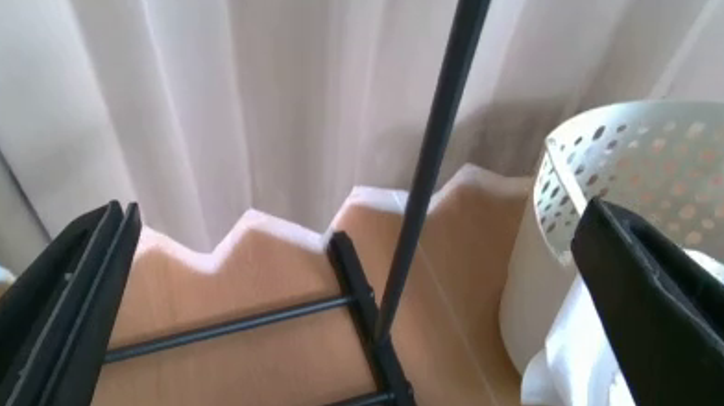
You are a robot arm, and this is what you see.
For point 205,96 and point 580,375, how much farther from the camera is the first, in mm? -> I'd say 163 millimetres.
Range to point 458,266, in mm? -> Looks like 1016 millimetres.
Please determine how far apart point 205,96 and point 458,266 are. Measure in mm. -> They're about 498 millimetres apart.
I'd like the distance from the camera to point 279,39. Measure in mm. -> Roughly 763 millimetres from the viewpoint.
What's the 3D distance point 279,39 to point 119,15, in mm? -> 201 millimetres or so.
